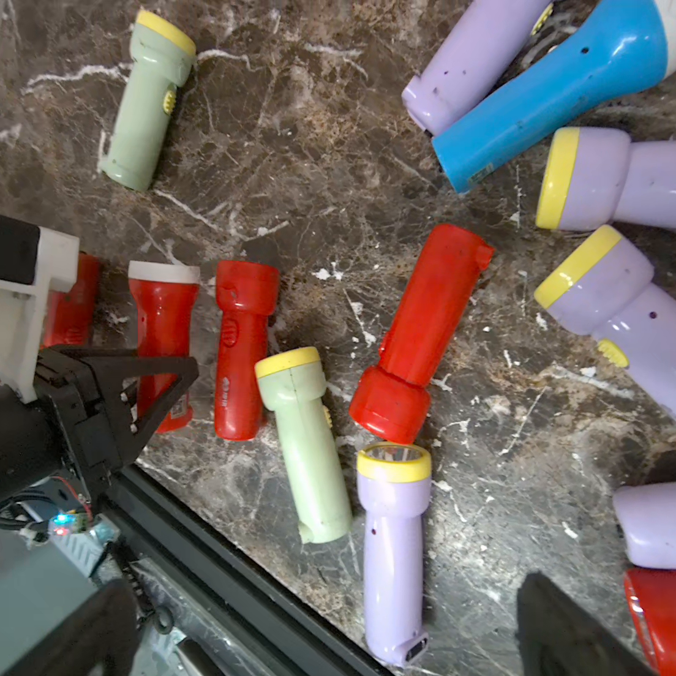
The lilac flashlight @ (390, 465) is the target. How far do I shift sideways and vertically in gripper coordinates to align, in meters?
right by 0.036, down by 0.066

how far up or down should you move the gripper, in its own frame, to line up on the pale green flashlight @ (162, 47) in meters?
up by 0.151

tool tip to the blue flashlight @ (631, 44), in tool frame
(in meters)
right by 0.137, up by 0.126, forward by 0.165

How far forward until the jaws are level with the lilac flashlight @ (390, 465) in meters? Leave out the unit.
0.125

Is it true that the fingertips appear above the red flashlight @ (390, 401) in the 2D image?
no

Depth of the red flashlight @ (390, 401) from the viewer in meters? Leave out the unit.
0.238

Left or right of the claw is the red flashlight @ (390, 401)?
right

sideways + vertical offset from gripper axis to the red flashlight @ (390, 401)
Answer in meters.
right by 0.036, down by 0.036

